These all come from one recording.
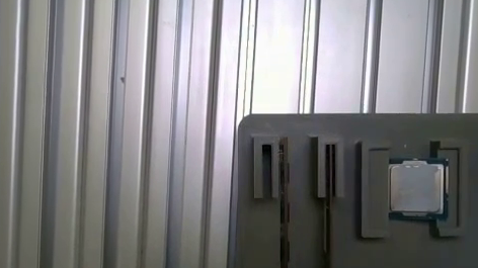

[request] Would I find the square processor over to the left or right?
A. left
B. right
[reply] B
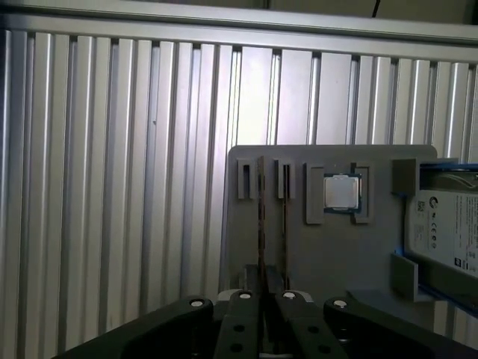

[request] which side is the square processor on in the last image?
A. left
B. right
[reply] B
